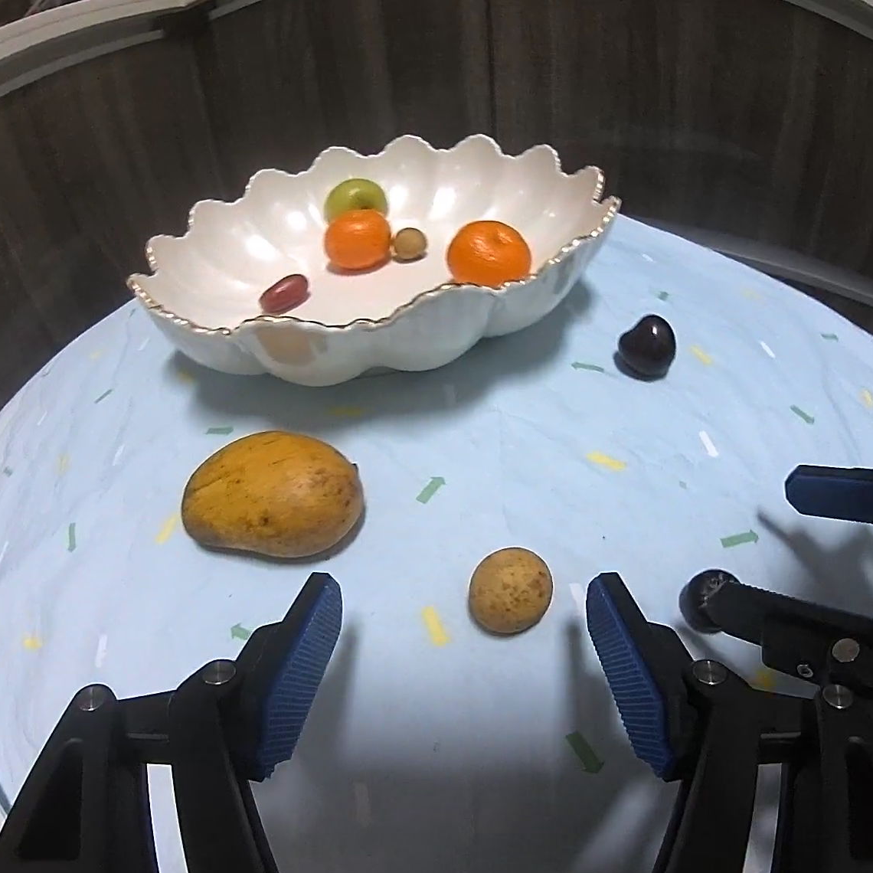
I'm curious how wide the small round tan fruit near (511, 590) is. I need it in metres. 0.026
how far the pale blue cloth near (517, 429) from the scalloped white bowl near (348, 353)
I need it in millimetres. 78
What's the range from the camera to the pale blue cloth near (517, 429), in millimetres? 200
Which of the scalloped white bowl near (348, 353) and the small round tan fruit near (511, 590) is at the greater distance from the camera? scalloped white bowl
